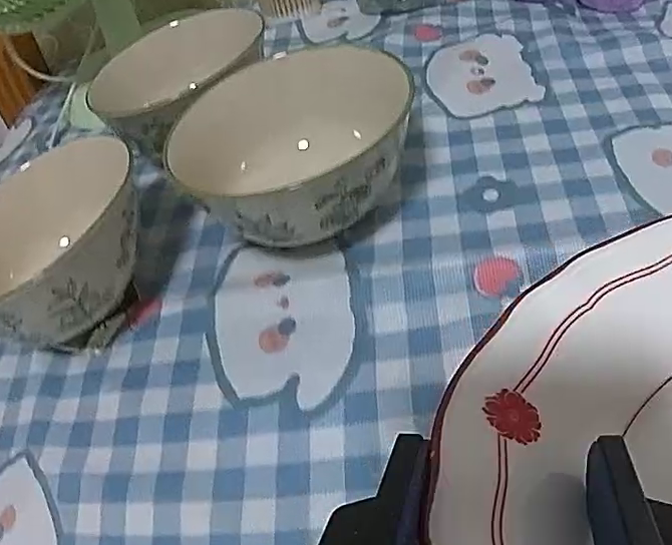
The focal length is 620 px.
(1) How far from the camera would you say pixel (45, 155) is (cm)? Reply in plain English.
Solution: Pixel (45, 155) lies at roughly 33.6 centimetres from the camera.
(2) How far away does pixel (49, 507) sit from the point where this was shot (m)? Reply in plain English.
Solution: From the lens, pixel (49, 507) is about 0.260 metres away.
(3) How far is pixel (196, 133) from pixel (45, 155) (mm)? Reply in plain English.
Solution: In the real scene, pixel (196, 133) and pixel (45, 155) are separated by 103 millimetres, point to point.
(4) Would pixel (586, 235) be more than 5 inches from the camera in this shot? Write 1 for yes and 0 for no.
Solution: 1
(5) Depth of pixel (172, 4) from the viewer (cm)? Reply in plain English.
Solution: Measured from the camera, pixel (172, 4) is 59.6 centimetres away.
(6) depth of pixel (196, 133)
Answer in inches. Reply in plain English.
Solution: The z-distance from the camera to pixel (196, 133) is 12.5 inches.
